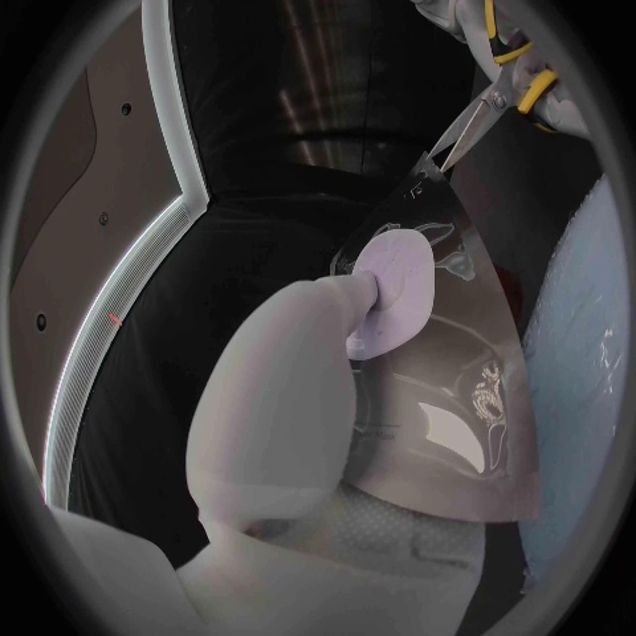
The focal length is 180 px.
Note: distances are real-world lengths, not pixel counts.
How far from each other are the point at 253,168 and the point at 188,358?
1034mm

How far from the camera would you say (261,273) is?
0.853 m

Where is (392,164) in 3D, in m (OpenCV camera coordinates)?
(0.395, -0.672, 0.796)

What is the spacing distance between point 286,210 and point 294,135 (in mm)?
383

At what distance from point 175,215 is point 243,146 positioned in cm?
64.5

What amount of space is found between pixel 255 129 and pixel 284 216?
0.498 meters

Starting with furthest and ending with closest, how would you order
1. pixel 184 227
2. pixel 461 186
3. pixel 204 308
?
pixel 184 227
pixel 204 308
pixel 461 186

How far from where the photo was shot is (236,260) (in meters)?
0.918

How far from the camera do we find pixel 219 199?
125.1 cm

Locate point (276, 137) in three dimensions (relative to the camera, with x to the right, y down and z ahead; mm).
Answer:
(-262, -865, 842)

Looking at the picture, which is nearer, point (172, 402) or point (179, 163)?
point (172, 402)

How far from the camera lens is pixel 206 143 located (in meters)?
0.912

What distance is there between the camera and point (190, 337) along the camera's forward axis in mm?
704

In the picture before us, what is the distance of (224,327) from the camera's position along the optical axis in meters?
0.717

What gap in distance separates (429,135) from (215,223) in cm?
144.1

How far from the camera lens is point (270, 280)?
0.831m

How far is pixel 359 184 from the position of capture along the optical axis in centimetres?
93.9

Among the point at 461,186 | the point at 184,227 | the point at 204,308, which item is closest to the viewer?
the point at 461,186

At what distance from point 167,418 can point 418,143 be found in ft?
5.049

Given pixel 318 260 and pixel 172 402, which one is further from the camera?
pixel 318 260

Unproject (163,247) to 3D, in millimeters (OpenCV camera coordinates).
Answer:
(-1128, -415, 963)

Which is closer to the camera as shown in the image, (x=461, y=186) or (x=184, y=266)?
(x=461, y=186)

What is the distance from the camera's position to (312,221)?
1.032 m
